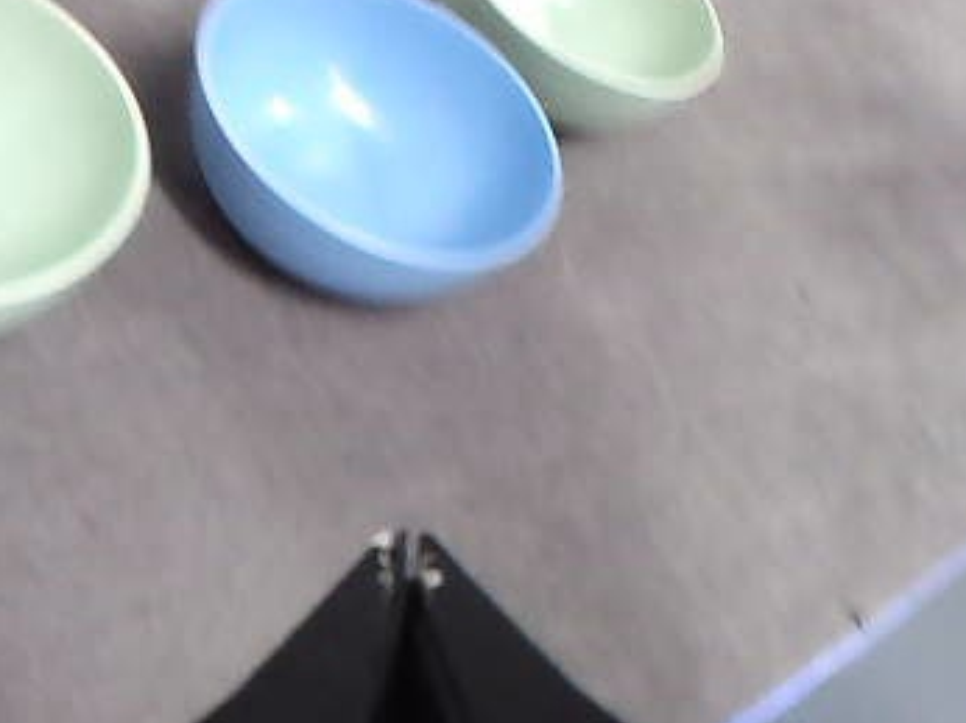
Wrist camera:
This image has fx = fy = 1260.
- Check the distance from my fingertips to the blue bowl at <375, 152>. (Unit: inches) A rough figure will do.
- It's 15 in.
